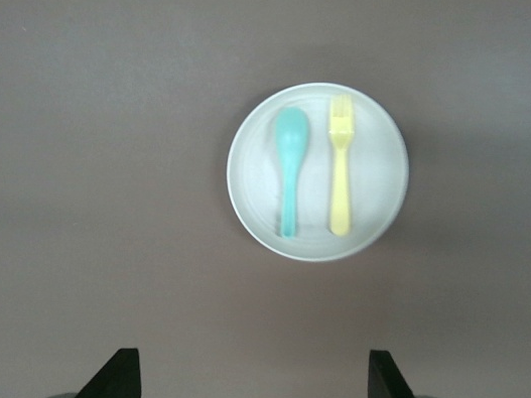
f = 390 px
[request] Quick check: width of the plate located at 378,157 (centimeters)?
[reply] ~20.2 cm
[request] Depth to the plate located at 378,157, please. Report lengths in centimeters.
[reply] ~43.8 cm
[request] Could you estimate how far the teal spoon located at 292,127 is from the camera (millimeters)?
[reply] ~421 mm
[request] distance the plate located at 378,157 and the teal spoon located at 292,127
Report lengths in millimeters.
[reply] ~102 mm
